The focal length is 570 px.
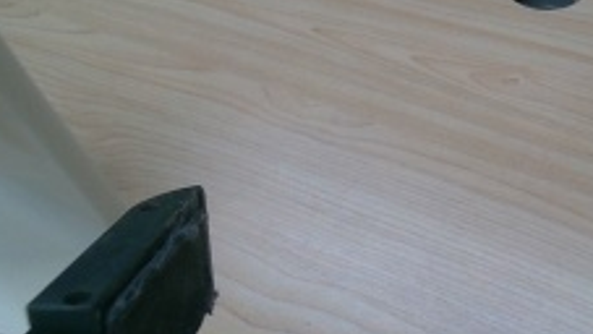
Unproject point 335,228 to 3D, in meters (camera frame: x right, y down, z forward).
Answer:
(0.020, 0.029, 0.272)

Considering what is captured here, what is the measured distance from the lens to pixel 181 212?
9.2cm

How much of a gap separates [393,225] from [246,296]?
7.4 cm

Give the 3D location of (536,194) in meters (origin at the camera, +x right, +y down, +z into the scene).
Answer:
(0.115, 0.013, 0.260)

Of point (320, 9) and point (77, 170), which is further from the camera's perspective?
point (320, 9)

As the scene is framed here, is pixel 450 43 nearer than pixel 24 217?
No

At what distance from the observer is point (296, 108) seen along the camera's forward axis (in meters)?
0.336

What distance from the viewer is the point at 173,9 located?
436mm

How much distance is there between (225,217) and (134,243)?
0.212m

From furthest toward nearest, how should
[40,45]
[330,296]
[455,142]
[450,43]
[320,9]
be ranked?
1. [40,45]
2. [320,9]
3. [450,43]
4. [455,142]
5. [330,296]

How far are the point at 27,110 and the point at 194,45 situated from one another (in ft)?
0.613

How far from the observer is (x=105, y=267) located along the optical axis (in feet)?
0.246

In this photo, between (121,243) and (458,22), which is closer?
(121,243)

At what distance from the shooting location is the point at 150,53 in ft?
1.324

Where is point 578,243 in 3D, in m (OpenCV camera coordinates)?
(0.125, 0.034, 0.238)

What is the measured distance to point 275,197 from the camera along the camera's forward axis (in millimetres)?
293

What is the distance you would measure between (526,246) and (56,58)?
0.339 metres

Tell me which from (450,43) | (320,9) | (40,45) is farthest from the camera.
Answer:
(40,45)

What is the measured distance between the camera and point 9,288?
0.899ft

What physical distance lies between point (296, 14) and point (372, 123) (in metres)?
0.127

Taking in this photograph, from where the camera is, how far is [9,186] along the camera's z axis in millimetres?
303

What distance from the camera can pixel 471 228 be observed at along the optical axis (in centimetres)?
25.6

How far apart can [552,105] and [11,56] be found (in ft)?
0.829
